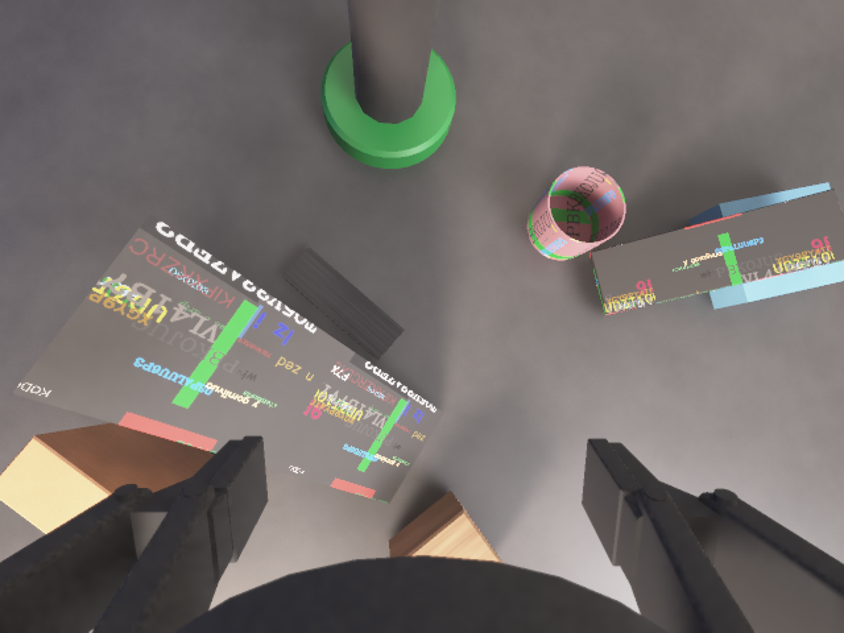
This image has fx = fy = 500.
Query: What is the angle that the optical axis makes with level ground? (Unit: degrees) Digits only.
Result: 81
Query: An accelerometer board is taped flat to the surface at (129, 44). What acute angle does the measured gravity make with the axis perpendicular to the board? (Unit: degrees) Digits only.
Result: 0
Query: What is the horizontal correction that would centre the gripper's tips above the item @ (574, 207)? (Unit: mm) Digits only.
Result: 173
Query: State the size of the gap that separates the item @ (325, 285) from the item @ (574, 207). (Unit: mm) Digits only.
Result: 107
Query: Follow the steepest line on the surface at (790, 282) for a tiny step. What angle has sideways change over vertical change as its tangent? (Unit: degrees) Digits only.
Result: 90
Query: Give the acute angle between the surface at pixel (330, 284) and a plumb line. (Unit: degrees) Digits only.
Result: 90
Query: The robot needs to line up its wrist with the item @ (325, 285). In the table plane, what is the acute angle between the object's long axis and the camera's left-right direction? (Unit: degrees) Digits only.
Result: 41
